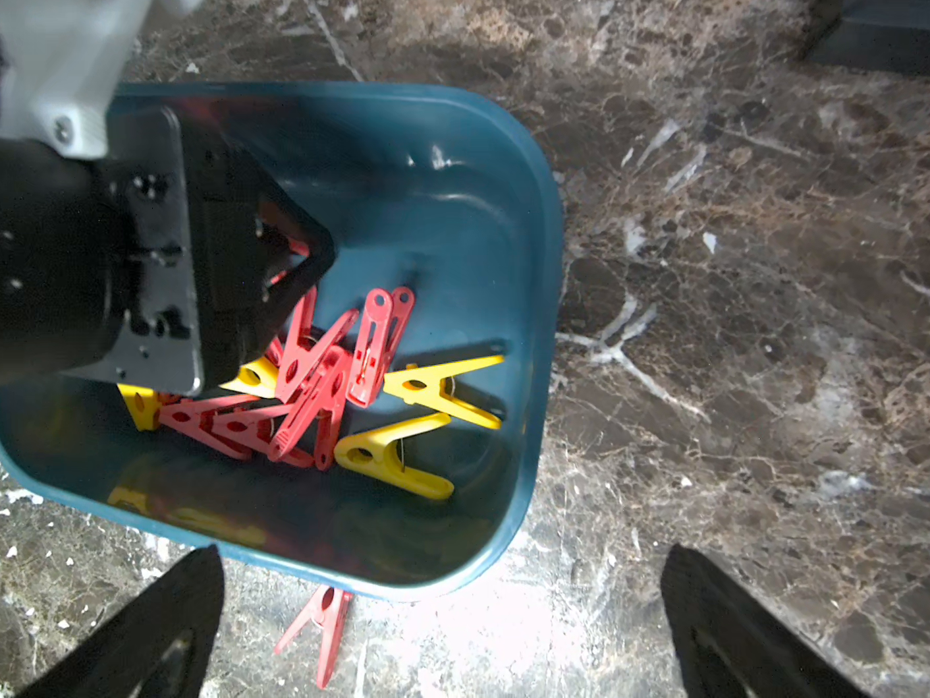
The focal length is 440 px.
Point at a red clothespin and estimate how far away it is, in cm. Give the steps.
Pixel: (386, 312)
Edges: (353, 402), (394, 289)
Apparent size = √((394 - 353)² + (402 - 289)²) = 120 px
Physical size ≈ 5.6 cm
Depth = focal length · physical size / apparent size = 440 · 5.6 / 120 = 20.5 cm
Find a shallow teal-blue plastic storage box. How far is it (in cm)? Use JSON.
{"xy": [413, 166], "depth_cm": 20.5}
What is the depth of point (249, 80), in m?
0.251
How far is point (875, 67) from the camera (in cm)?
17.8
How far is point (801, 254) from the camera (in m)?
0.184
